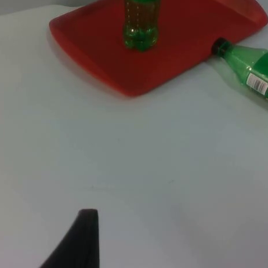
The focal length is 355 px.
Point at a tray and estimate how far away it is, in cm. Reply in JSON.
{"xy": [95, 36], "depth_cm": 66.3}
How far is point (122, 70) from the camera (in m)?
0.600
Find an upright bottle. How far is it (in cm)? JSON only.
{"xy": [140, 24], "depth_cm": 59.9}
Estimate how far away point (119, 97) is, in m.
0.566
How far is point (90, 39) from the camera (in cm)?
65.8
